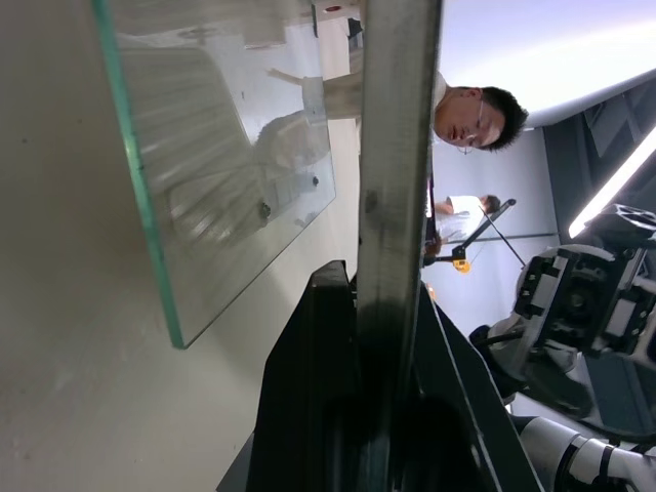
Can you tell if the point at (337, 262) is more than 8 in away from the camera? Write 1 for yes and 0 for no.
0

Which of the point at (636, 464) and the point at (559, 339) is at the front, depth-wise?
point at (559, 339)

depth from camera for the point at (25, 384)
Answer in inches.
3.4

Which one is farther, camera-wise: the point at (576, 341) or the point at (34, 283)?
point at (576, 341)

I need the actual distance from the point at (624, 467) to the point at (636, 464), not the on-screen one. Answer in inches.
0.3

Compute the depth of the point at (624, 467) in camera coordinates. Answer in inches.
12.5

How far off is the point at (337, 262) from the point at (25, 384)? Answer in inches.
2.9

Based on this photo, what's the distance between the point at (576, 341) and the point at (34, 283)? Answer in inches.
11.2

